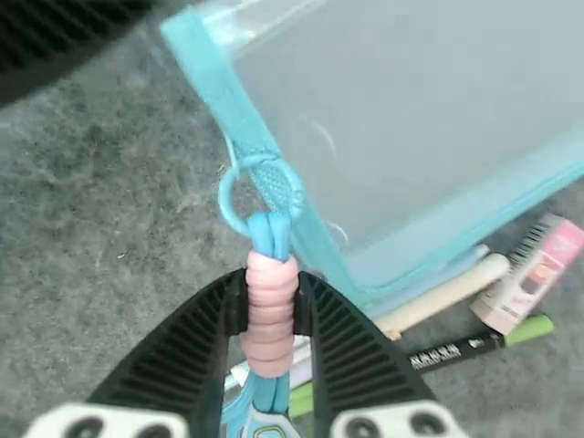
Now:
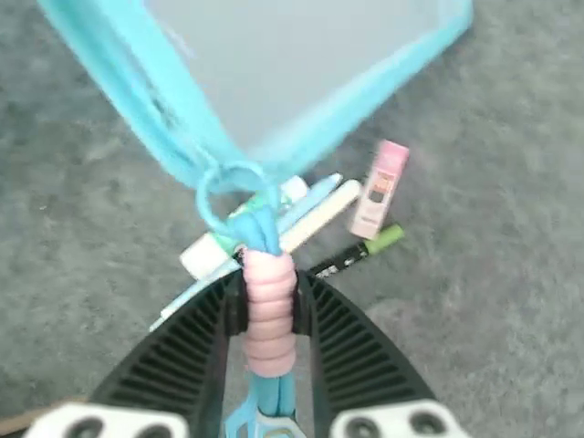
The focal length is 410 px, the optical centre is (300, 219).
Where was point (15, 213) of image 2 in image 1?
[88, 258]
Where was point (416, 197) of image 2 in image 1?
[581, 290]
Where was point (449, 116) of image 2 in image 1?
out of view
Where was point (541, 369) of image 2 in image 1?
out of view
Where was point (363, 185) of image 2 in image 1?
[514, 265]
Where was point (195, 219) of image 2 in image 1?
hidden
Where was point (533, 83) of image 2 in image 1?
out of view
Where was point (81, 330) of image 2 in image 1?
hidden
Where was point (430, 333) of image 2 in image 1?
out of view
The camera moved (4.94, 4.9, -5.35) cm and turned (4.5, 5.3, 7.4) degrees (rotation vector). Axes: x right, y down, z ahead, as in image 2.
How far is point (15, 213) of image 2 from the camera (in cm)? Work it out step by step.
Match in image 1: (88, 258)
Lens distortion: small
With the camera's turn undone = (88, 258) rotated by (-4.5, -5.3, -7.4) degrees = (44, 325)
Parallax in y = 325 − 213 = 112 px
Pixels from centre = 325 − 219 = 106 px
Depth = (focal length × move down − pixels from centre × move ahead) / parallax = (410 × 4.9 − 106 × (-5.35)) / 112 = (2009 − (-567.1)) / 112 = 2576.1 / 112 = 23.0 cm
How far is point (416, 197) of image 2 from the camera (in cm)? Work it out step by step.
Match in image 1: (581, 290)
Lens distortion: small
With the camera's turn undone = (581, 290) rotated by (-4.5, -5.3, -7.4) degrees = (540, 285)
Parallax in x = 540 − 416 = 124 px
Pixels from centre = 540 − 300 = 240 px
Depth = (focal length × move right − pixels from centre × move ahead) / parallax = (410 × 4.94 − 240 × (-5.35)) / 124 = (2025.4 − (-1284)) / 124 = 3309.4 / 124 = 26.7 cm
